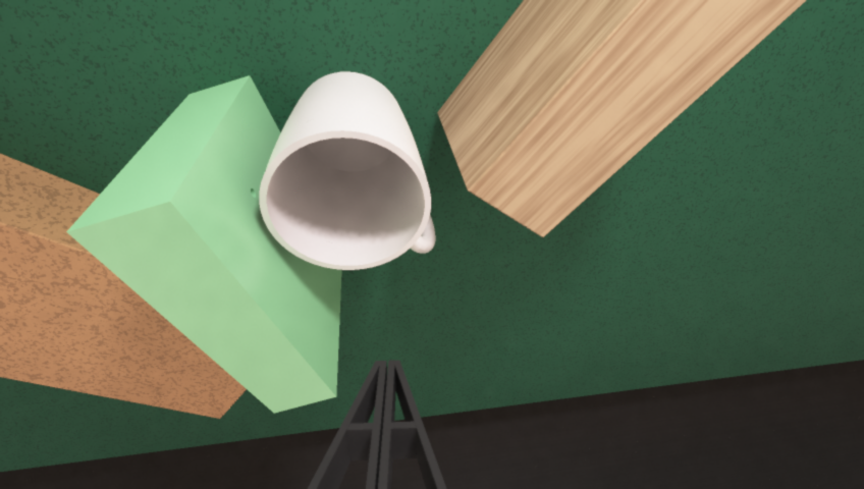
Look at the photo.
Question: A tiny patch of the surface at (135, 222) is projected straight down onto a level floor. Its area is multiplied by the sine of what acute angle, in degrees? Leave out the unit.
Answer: 90

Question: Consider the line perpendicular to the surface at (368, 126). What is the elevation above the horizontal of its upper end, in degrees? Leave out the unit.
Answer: 1

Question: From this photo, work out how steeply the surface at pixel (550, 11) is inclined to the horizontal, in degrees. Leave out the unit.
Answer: 90

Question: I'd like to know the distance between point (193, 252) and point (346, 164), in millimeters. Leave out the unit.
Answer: 146

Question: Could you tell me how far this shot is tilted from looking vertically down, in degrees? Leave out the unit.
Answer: 41

